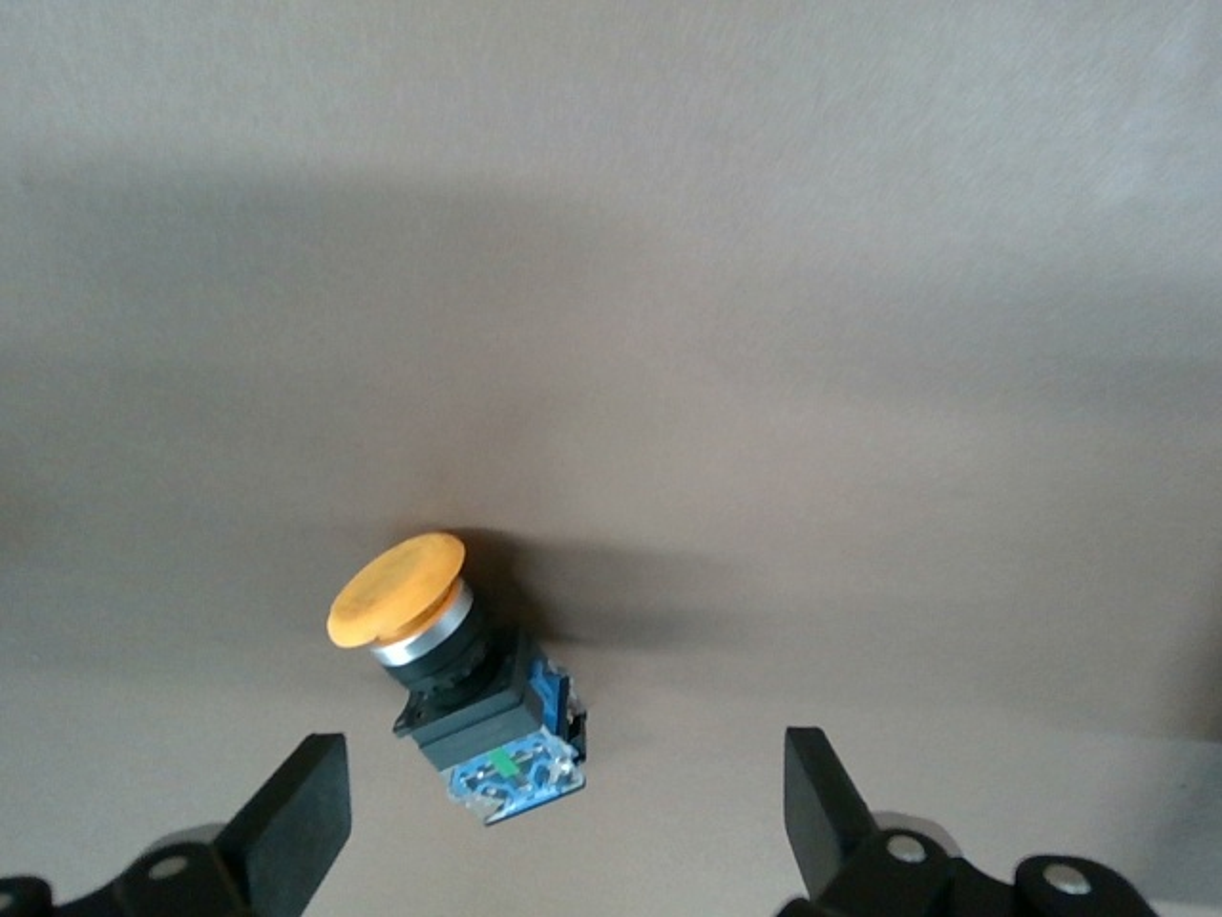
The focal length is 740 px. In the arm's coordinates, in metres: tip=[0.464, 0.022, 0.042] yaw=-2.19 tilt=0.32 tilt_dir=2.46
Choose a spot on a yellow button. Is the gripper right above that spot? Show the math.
Yellow button: at (405, 587)
Where the gripper would land: (583, 609)
Offset right in the picture ≈ -0.041 m
Offset up in the picture ≈ 0.023 m
Picture right, in the arm's axes = (cos(yaw), sin(yaw)) = (cos(-2.19), sin(-2.19)) = (-0.580, -0.814)
Picture up, in the arm's axes = (-sin(yaw), cos(yaw)) = (0.814, -0.580)
Move = offset right * picture right + offset up * picture up = -0.041 * (-0.580, -0.814) + 0.023 * (0.814, -0.580) = (0.043, 0.020) m
Target = tip + move = (0.464, 0.022) + (0.043, 0.020) = (0.507, 0.042) m
Length of the move = sqrt(0.043^2 + 0.020^2) = 0.047 m
Lined up (within 0.02 m)? 0.047 >= 0.02, so no
